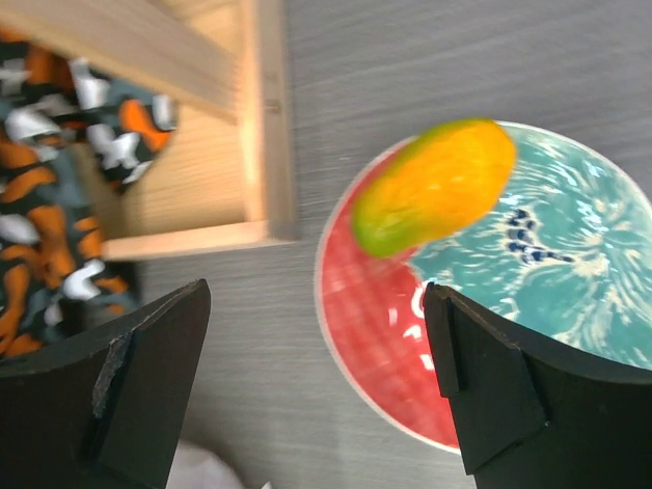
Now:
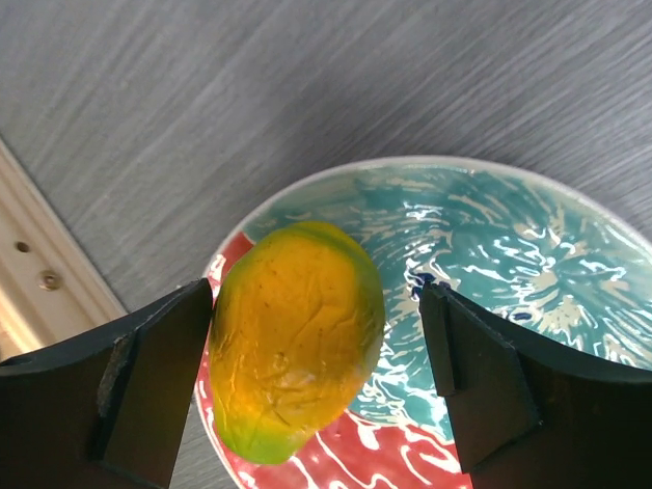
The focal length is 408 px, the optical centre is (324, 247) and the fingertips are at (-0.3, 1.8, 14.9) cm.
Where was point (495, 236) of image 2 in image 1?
[580, 202]
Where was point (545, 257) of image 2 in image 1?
[602, 226]
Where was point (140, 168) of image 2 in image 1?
[369, 75]
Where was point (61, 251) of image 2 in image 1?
[283, 96]
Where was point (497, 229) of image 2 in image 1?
[584, 199]
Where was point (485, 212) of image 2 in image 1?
[583, 185]
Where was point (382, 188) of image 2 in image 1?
[533, 146]
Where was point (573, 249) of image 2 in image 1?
[622, 225]
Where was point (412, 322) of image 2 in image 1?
[497, 238]
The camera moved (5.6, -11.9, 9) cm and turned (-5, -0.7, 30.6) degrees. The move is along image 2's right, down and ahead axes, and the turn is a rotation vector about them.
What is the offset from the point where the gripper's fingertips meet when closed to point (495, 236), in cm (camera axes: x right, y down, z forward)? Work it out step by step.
In image 1: (580, 202)
Lens distortion: small
Without the rotation = (580, 202) rotated by (5, 0.7, -30.6) degrees = (524, 36)
Shift in y = 36 - 236 = -200 px
Pixels from centre = 36 - 247 = -211 px
Depth = (focal length * move down - pixels from centre * move ahead) / shift = (408 * (-11.9) - (-211) * 9) / (-200) = (-4855.2 - (-1899)) / (-200) = -2956.2 / (-200) = 14.8 cm
Right of the camera = (x - centre x) * depth / focal length = (495 - 324) * 14.8 / 408 = 6.2 cm
Down from the camera = (y - centre y) * depth / focal length = (236 - 247) * 14.8 / 408 = -0.4 cm
From the fingertips = (right, down, depth) - fingertips = (6.2, -0.4, 14.8) - (-0.3, 1.8, 14.9) = (6.5, -2.2, -0.1) cm
Between the fingers? no
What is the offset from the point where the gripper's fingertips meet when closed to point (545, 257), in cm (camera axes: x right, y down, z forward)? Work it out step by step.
In image 1: (602, 226)
Lens distortion: small
Without the rotation = (602, 226) rotated by (5, 0.7, -30.6) degrees = (555, 46)
Shift in y = 46 - 257 = -211 px
Pixels from centre = 46 - 247 = -201 px
Depth = (focal length * move down - pixels from centre * move ahead) / shift = (408 * (-11.9) - (-201) * 9) / (-211) = (-4855.2 - (-1809)) / (-211) = -3046.2 / (-211) = 14.4 cm
Right of the camera = (x - centre x) * depth / focal length = (545 - 324) * 14.4 / 408 = 7.8 cm
Down from the camera = (y - centre y) * depth / focal length = (257 - 247) * 14.4 / 408 = 0.4 cm
From the fingertips = (right, down, depth) - fingertips = (7.8, 0.4, 14.4) - (-0.3, 1.8, 14.9) = (8.1, -1.4, -0.5) cm
Between the fingers? no
